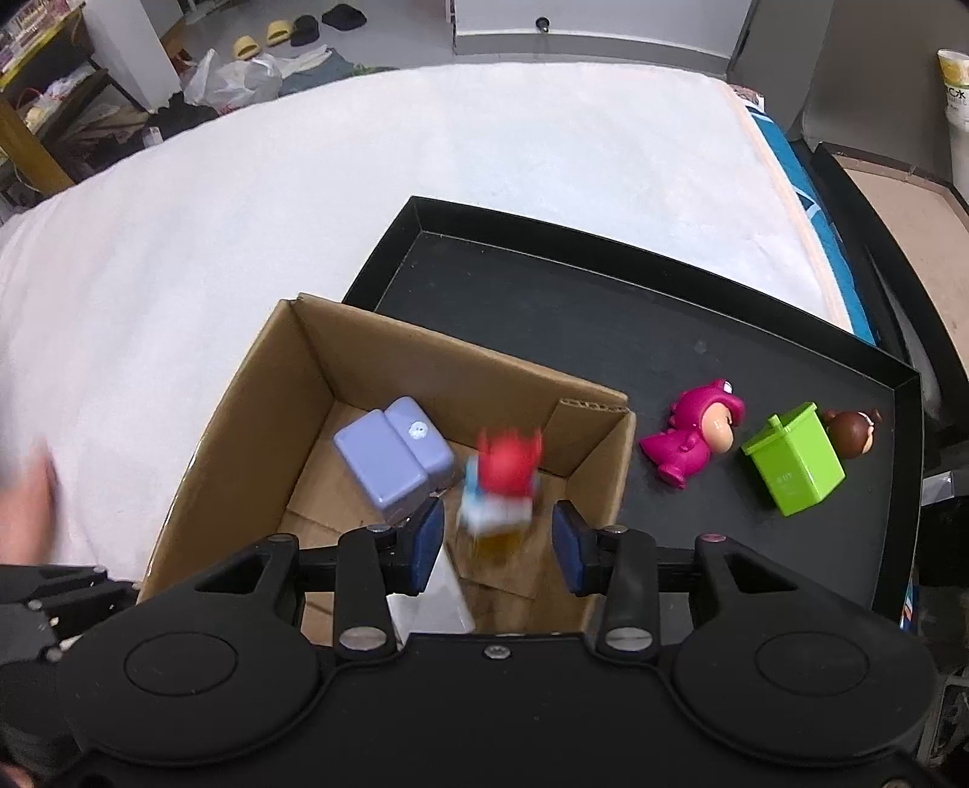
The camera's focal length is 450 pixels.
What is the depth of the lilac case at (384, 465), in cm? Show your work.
Real size ≈ 2.8 cm
Opposite edges: (359, 482), (409, 449)
Size in pixels = √((409 - 359)² + (482 - 449)²) = 60 px
Distance from the camera = focal length · real size / size in pixels = 450 · 2.8 / 60 = 21.0 cm
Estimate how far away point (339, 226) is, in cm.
32.2
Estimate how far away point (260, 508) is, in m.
0.21
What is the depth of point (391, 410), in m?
0.21
